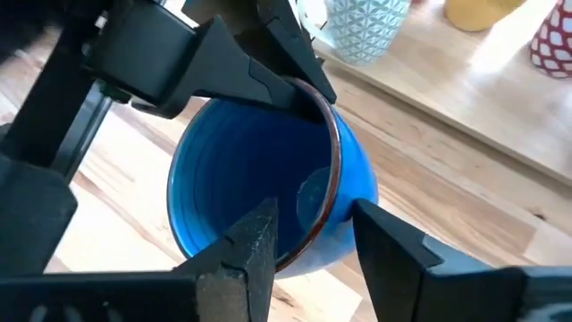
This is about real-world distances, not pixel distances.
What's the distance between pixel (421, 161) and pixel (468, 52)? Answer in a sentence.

The Euclidean distance from pixel (421, 161) to pixel (468, 52) measures 5.2 inches.

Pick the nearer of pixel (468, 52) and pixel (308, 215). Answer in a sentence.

For pixel (468, 52) versus pixel (308, 215), closer to the camera is pixel (308, 215).

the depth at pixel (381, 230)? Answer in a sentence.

Pixel (381, 230) is at a depth of 3.1 inches.

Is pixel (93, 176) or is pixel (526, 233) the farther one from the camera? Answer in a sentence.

Looking at pixel (93, 176) and pixel (526, 233), the one further back is pixel (93, 176).

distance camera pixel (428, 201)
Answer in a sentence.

Pixel (428, 201) has a depth from the camera of 12.9 inches.

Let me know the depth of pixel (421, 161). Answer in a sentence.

The distance between the lens and pixel (421, 161) is 13.5 inches.

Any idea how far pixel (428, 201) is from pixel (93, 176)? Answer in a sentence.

The segment joining pixel (428, 201) and pixel (93, 176) has a length of 16.8 inches.

